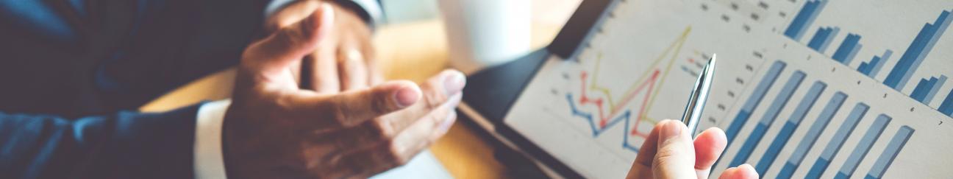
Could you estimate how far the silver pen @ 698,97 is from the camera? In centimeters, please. 42.1
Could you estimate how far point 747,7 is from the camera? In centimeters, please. 47.7
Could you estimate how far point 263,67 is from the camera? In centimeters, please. 57.9
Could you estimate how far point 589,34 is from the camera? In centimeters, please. 56.0
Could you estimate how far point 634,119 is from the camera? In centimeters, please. 52.8
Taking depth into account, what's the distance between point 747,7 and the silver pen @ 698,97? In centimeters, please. 9.9
